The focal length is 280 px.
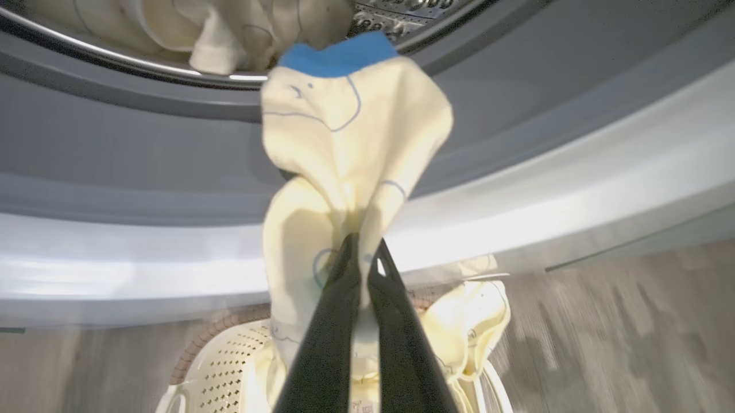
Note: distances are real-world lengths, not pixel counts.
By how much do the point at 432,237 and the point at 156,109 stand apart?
16.3 centimetres

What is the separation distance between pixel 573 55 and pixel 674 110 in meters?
0.043

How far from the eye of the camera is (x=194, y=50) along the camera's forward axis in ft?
0.466

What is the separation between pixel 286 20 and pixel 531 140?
15.9cm

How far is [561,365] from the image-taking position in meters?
0.416

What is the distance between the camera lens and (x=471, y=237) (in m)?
0.179

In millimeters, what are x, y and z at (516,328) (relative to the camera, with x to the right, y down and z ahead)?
(236, 201, 434)

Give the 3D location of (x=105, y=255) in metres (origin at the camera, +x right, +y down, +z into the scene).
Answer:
(-0.140, 0.030, 0.146)

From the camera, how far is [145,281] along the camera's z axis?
0.169 meters

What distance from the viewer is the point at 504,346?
0.419 metres

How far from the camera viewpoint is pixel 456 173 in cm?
11.7

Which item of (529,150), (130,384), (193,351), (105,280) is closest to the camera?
(529,150)

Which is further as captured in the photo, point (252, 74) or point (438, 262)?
point (438, 262)

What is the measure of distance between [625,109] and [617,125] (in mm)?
11

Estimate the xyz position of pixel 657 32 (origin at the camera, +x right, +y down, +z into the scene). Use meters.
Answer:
(0.082, -0.047, 0.073)

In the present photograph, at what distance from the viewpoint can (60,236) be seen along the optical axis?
121 millimetres

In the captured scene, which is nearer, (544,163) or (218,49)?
(544,163)

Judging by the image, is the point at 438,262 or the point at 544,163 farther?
the point at 438,262

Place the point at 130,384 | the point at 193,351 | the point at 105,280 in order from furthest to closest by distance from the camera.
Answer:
the point at 130,384 > the point at 193,351 > the point at 105,280

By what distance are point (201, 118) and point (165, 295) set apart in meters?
0.124

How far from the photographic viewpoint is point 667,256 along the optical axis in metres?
0.537

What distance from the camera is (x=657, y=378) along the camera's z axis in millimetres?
423

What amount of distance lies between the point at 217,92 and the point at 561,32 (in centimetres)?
14.9
